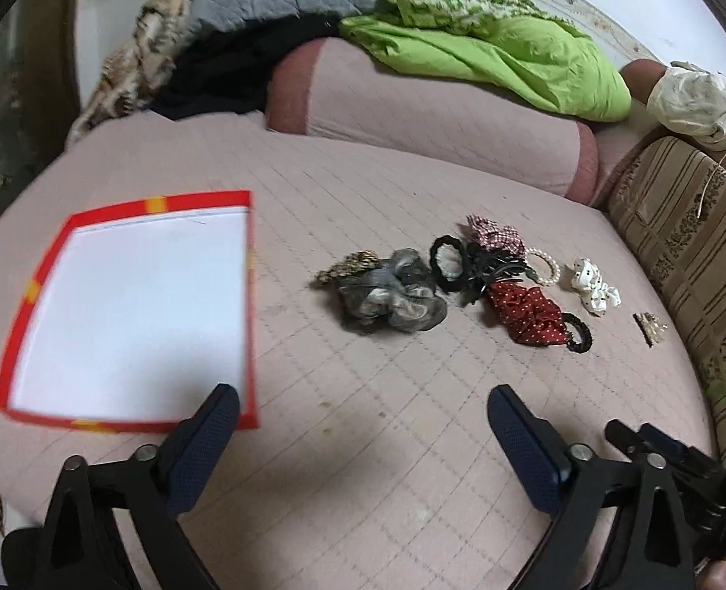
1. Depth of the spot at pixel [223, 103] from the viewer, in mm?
540 millimetres
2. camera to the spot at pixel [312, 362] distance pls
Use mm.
236 millimetres
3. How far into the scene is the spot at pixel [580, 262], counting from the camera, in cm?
35.0 centimetres
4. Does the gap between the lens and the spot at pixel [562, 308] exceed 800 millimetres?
no
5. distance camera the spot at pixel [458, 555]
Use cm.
14.8 centimetres
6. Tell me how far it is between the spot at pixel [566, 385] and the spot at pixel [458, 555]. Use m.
0.203 metres
